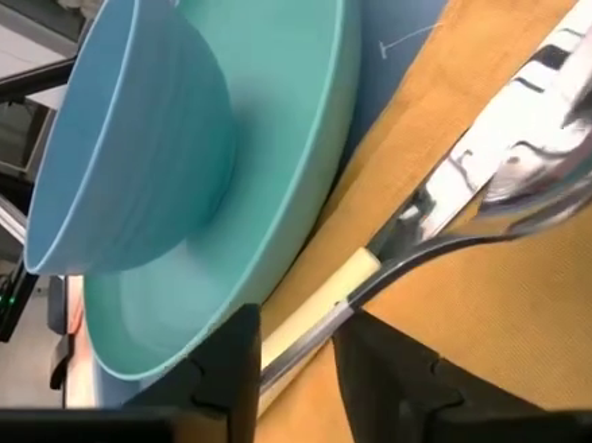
lateral correction for the orange napkin at (575, 323) ... Right
